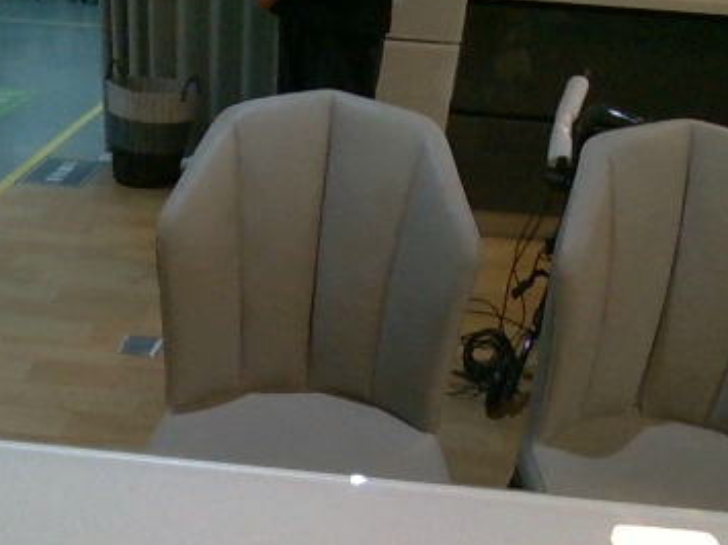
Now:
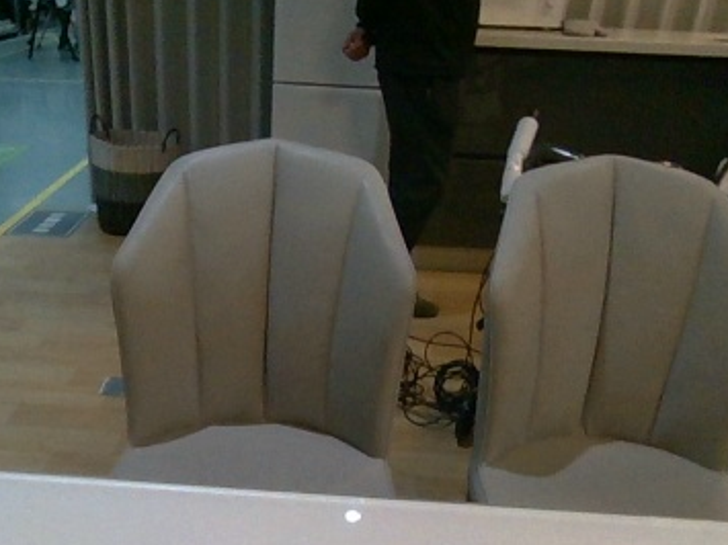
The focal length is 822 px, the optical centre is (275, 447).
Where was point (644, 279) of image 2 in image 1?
[716, 253]
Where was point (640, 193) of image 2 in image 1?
[717, 161]
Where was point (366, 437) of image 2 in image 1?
[414, 410]
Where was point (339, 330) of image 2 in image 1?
[392, 297]
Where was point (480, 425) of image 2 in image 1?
[537, 401]
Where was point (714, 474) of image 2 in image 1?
out of view
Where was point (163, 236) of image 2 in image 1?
[211, 191]
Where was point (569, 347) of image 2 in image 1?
[631, 322]
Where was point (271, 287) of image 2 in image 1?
[321, 249]
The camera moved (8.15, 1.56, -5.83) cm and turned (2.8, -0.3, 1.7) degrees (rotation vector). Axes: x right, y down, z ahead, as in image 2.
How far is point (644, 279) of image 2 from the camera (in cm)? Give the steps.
Same point in image 1: (716, 253)
Lens distortion: small
With the camera's turn undone = (716, 253) rotated by (-2.8, 0.3, -1.7) degrees = (712, 282)
Shift in x = 712 - 644 = 68 px
Pixels from centre = 712 - 275 = 437 px
Depth = (focal length * move right - pixels from centre * move ahead) / shift = (822 * 8.15 - 437 * (-5.83)) / 68 = (6699.3 - (-2547.71)) / 68 = 9247.01 / 68 = 136.0 cm
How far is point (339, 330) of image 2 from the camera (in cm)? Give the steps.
Same point in image 1: (392, 297)
Lens distortion: small
With the camera's turn undone = (392, 297) rotated by (-2.8, 0.3, -1.7) degrees = (392, 335)
Shift in x = 392 - 339 = 53 px
Pixels from centre = 392 - 275 = 117 px
Depth = (focal length * move right - pixels from centre * move ahead) / shift = (822 * 8.15 - 117 * (-5.83)) / 53 = (6699.3 - (-682.11)) / 53 = 7381.41 / 53 = 139.3 cm
